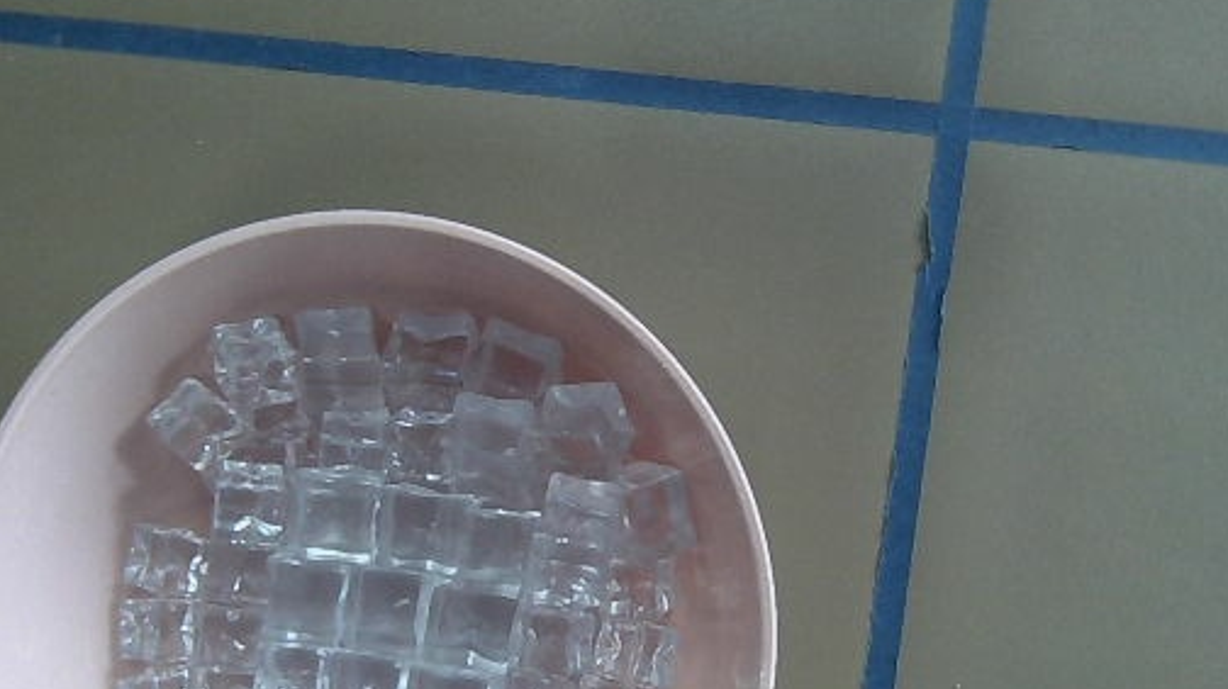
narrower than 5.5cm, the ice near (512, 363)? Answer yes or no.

yes

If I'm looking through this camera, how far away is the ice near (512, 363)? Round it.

32cm

